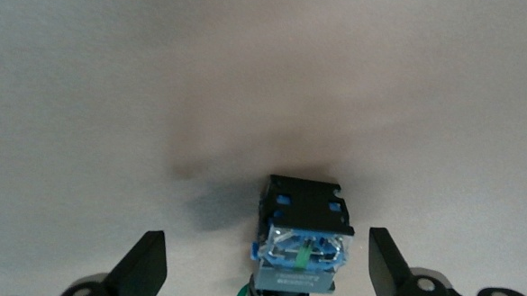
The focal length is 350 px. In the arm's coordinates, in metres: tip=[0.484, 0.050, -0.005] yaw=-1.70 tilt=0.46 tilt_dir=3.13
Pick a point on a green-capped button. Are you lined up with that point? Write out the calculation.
Green-capped button: at (302, 241)
Where the gripper would land: (269, 237)
Error right in the image ≈ 0.014 m
Error up in the image ≈ 0.023 m
Image right, in the arm's axes = (cos(yaw), sin(yaw)) = (cos(-1.70), sin(-1.70)) = (-0.129, -0.992)
Image up, in the arm's axes = (-sin(yaw), cos(yaw)) = (0.992, -0.129)
Move = error right * image right + error up * image up = 0.014 * (-0.129, -0.992) + 0.023 * (0.992, -0.129) = (0.021, -0.017) m
Target = tip + move = (0.484, 0.050) + (0.021, -0.017) = (0.505, 0.033) m
Length of the move = sqrt(0.021^2 + (-0.017)^2) = 0.027 m
Lined up (within 0.02 m)? 0.027 >= 0.02, so no
